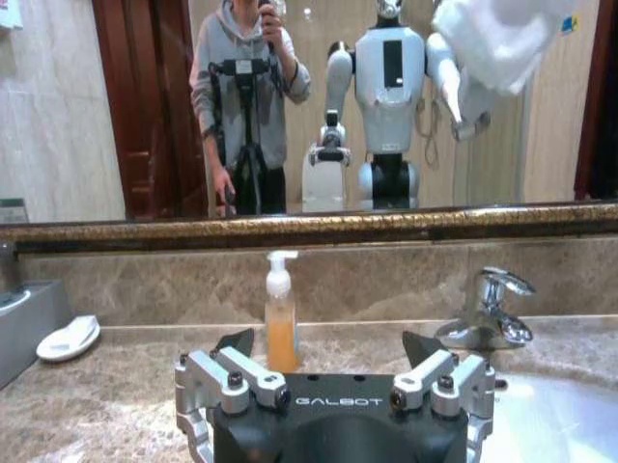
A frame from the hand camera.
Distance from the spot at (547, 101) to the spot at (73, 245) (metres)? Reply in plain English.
The direct distance between the spot at (73, 245) and the spot at (547, 101) works out to 2.0 meters.
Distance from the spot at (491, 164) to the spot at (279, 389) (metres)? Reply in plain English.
The direct distance between the spot at (279, 389) and the spot at (491, 164) works out to 2.3 meters.
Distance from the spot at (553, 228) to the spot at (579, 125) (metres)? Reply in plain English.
The direct distance between the spot at (579, 125) and the spot at (553, 228) works out to 1.3 meters.
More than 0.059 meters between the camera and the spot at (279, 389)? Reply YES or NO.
YES
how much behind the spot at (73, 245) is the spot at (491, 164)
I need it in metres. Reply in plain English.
Depth-wise, the spot at (491, 164) exceeds the spot at (73, 245) by 1.6 meters.
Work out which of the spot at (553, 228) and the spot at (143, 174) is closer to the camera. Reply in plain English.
Of the spot at (553, 228) and the spot at (143, 174), the one in front from the camera's view is the spot at (553, 228).
